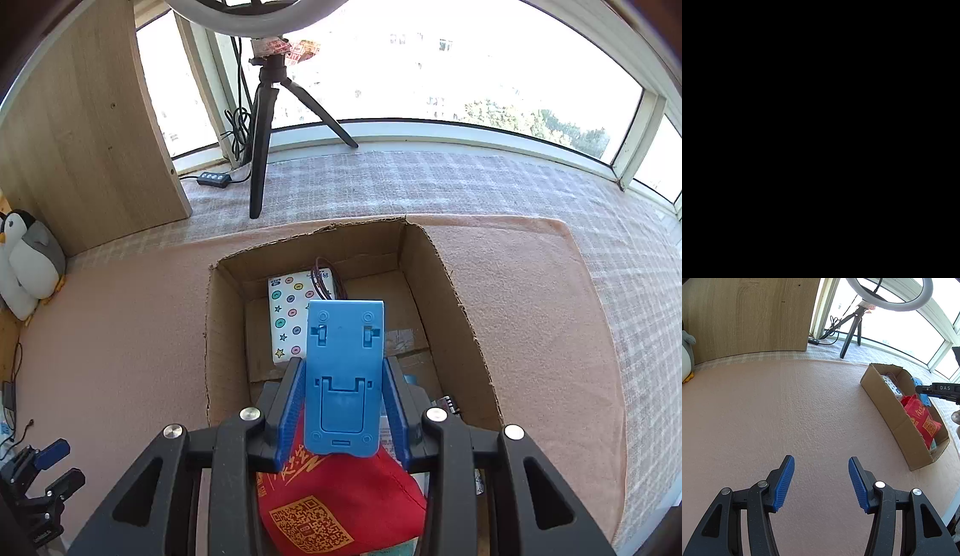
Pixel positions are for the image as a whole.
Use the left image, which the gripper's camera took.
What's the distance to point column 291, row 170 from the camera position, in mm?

345 millimeters

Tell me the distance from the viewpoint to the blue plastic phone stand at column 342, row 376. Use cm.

11.8 centimeters

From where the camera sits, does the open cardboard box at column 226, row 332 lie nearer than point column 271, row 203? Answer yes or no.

yes

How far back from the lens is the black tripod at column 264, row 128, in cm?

24.1 centimeters

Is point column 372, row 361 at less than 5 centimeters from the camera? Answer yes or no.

no

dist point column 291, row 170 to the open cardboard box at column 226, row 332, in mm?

262 millimeters

